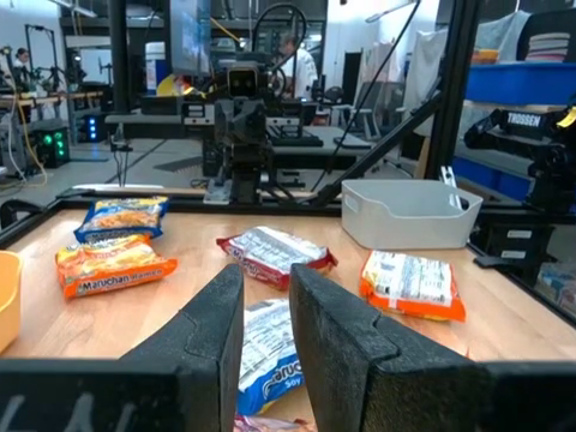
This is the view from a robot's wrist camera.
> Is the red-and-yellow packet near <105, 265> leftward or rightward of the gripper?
Left.
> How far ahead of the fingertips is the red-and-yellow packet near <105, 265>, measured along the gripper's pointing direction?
32.8 centimetres.
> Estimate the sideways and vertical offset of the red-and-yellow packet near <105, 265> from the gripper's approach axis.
Left by 16.6 centimetres and down by 15.8 centimetres.
